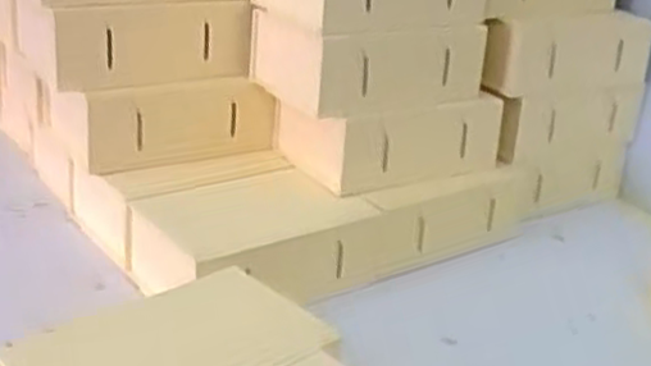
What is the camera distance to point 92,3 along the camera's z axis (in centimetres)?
66.1

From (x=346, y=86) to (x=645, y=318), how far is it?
28.3 centimetres

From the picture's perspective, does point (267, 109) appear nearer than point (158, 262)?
No

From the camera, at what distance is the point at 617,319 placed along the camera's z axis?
66.4cm

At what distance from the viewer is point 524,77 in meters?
0.772

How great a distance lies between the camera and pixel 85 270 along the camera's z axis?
670 millimetres

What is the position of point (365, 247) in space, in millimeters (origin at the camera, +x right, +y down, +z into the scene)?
(30, 48, 672)

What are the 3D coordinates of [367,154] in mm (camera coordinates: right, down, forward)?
(32, -22, 690)

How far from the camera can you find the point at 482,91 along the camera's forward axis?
29.59 inches

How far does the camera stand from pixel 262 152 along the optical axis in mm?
743

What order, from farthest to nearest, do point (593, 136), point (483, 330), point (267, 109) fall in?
point (593, 136)
point (267, 109)
point (483, 330)

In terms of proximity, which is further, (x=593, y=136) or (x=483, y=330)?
(x=593, y=136)

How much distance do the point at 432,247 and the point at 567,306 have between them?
0.115m

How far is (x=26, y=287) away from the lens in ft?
2.089

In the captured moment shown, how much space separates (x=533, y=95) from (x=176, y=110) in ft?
1.007

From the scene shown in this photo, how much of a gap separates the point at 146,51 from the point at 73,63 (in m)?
0.056

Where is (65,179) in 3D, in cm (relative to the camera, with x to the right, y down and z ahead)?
(-20.6, -0.3, 72.3)

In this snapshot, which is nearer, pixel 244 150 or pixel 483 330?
pixel 483 330

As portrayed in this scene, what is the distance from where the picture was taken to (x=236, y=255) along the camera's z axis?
1.976ft

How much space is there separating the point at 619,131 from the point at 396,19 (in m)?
0.275

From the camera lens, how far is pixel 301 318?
530 mm

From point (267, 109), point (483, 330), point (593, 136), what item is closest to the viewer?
point (483, 330)

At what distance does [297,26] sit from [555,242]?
289 mm
